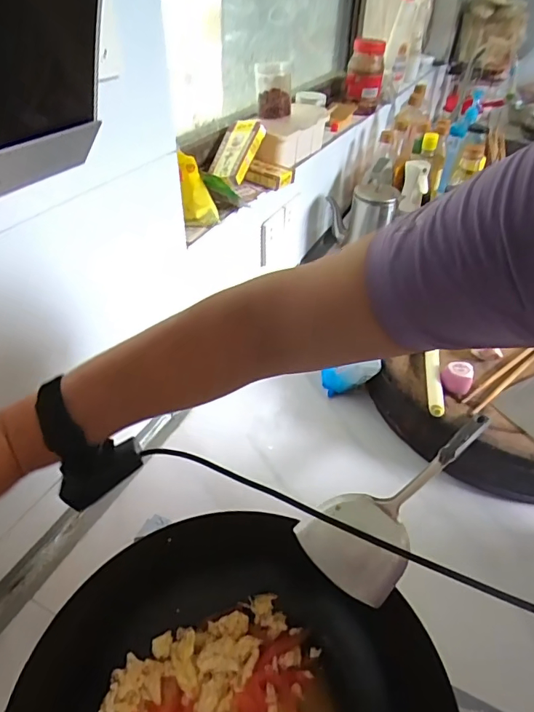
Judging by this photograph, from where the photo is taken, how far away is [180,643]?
1.418 ft

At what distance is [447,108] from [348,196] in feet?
3.526

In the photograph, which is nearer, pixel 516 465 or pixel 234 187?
pixel 516 465

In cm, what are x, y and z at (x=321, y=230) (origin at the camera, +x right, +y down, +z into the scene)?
(14.3, -32.7, 121.2)

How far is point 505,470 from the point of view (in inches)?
24.59

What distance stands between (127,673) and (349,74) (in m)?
1.288

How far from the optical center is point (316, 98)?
3.353ft

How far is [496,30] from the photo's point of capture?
181.5 centimetres

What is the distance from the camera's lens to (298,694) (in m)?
0.410

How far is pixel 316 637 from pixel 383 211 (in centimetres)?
84.2

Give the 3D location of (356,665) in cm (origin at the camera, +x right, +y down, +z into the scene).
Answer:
(7.9, 27.3, 41.2)

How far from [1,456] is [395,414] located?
0.539 m

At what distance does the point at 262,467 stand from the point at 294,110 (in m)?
0.760

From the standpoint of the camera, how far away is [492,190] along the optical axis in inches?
9.20

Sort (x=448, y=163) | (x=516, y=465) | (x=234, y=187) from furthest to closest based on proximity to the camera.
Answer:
1. (x=448, y=163)
2. (x=234, y=187)
3. (x=516, y=465)

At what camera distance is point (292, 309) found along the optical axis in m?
0.334

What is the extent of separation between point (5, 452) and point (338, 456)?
468 mm

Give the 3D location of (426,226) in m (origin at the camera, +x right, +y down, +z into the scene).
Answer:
(0.089, -0.073, 0.260)

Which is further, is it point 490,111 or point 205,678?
point 490,111

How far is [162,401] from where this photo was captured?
37.5cm

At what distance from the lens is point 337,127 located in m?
1.131

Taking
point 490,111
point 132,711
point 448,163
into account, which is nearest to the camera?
point 132,711

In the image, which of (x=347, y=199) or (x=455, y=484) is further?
(x=347, y=199)
